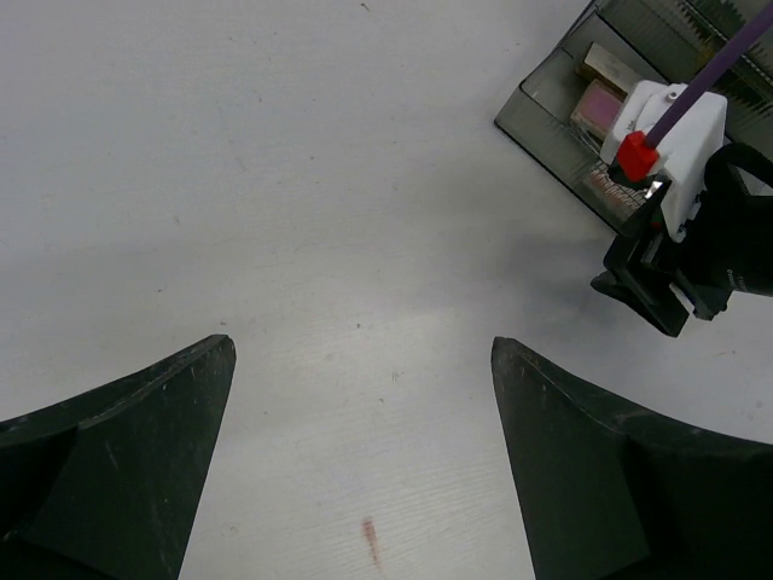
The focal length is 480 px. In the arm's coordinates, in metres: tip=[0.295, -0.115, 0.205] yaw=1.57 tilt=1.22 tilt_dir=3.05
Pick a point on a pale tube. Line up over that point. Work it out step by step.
Pale tube: pixel (614, 67)
Going straight down, the gripper lands at: (301, 404)
Error right in the image ≈ 0.256 m
Error up in the image ≈ 0.298 m
Image right, in the arm's axes = (cos(yaw), sin(yaw)) = (cos(1.57), sin(1.57)) = (0.001, 1.000)
Image up, in the arm's axes = (-sin(yaw), cos(yaw)) = (-1.000, 0.001)
Move = error right · image right + error up · image up = 0.256 · (0.001, 1.000) + 0.298 · (-1.000, 0.001) = (-0.298, 0.256) m
New position = tip + move = (0.295, -0.115) + (-0.298, 0.256) = (-0.003, 0.141) m
Distance to move = √((-0.298)² + 0.256²) = 0.393 m
Lined up before the move (within 0.02 m)? 0.393 ≥ 0.02, so no
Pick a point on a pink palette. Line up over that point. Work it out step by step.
Pink palette: pixel (597, 106)
Going straight down, the gripper lands at: (301, 404)
Error right in the image ≈ 0.242 m
Error up in the image ≈ 0.261 m
Image right, in the arm's axes = (cos(yaw), sin(yaw)) = (cos(1.57), sin(1.57)) = (0.001, 1.000)
Image up, in the arm's axes = (-sin(yaw), cos(yaw)) = (-1.000, 0.001)
Move = error right · image right + error up · image up = 0.242 · (0.001, 1.000) + 0.261 · (-1.000, 0.001) = (-0.261, 0.242) m
New position = tip + move = (0.295, -0.115) + (-0.261, 0.242) = (0.034, 0.127) m
Distance to move = √((-0.261)² + 0.242²) = 0.356 m
Lined up before the move (within 0.02 m)? 0.356 ≥ 0.02, so no
